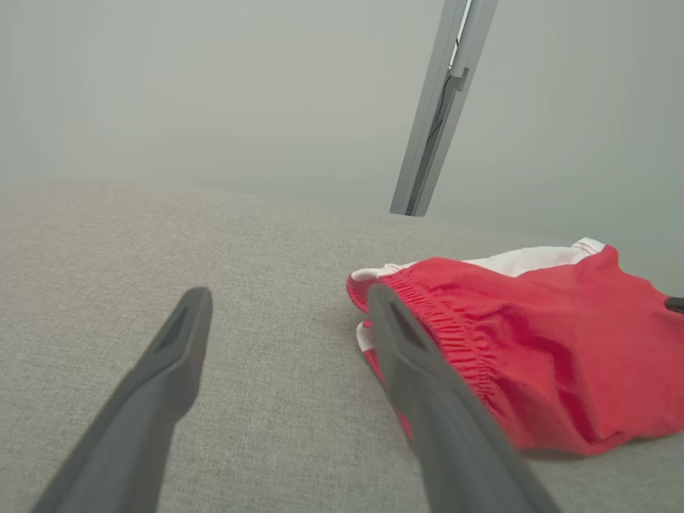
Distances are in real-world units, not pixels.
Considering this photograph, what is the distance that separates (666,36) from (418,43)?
0.34 metres

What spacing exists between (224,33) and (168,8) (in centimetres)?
8.8

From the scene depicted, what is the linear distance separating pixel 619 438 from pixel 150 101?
693 millimetres

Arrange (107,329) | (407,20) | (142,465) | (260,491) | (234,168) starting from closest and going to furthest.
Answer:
(142,465)
(260,491)
(107,329)
(407,20)
(234,168)

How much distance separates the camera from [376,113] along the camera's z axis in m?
0.62

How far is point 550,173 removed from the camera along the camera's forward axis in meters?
0.68

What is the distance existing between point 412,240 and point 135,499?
1.117 ft

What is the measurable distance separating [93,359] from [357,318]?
159 mm

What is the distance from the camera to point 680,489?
205 millimetres

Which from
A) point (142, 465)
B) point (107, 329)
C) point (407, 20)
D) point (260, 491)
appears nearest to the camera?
point (142, 465)

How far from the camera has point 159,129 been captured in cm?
63.0

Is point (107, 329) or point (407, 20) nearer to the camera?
point (107, 329)

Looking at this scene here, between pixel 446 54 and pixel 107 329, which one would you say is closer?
pixel 107 329

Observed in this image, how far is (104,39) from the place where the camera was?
21.62 inches

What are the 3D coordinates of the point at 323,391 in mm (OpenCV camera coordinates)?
(-11, 72, 211)

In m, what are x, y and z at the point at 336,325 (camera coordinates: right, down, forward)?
(-0.005, 0.044, 0.255)

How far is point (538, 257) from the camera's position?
0.33 m

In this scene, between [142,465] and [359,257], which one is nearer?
[142,465]

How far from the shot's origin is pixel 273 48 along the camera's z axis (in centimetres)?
56.7

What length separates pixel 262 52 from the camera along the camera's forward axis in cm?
57.0

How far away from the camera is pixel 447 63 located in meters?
0.59

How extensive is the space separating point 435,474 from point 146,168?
730 millimetres

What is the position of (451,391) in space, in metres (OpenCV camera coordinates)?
(0.019, 0.024, 0.072)
